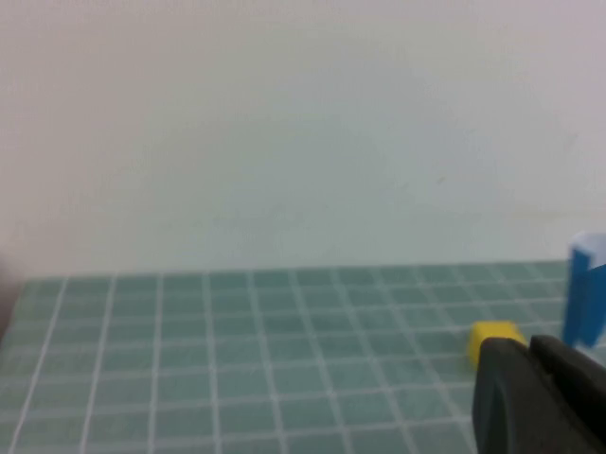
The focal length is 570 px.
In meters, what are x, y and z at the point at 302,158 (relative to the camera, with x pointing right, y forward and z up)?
(-0.003, 0.639, 0.084)

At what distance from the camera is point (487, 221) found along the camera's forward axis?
72.5 cm

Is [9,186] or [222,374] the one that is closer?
[222,374]

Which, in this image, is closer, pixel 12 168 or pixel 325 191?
pixel 12 168

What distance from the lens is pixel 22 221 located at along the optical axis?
613 mm

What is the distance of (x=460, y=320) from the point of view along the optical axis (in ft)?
2.047

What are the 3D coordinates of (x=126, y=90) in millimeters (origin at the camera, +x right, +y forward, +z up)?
(-176, 571, 141)

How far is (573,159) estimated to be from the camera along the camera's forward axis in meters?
0.707

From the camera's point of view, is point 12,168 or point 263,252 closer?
point 12,168

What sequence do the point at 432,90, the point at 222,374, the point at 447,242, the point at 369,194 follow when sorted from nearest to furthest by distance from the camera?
the point at 222,374 < the point at 432,90 < the point at 369,194 < the point at 447,242

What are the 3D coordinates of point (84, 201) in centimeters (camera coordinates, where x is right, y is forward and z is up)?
(-23.4, 61.5, 3.3)

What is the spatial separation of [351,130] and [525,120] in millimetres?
207

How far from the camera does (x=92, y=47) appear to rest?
0.547m

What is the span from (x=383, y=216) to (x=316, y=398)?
0.269 meters

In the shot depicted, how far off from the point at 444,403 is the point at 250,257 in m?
0.285

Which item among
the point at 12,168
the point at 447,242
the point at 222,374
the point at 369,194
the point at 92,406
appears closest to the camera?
the point at 92,406

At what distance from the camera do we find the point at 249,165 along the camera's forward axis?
2.070 feet

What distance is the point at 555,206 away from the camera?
2.408 ft

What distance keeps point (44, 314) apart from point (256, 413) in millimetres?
251

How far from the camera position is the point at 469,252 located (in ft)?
2.430

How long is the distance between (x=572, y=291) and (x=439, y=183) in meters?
0.215

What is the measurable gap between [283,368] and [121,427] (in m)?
0.148

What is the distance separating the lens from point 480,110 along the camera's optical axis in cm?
65.4
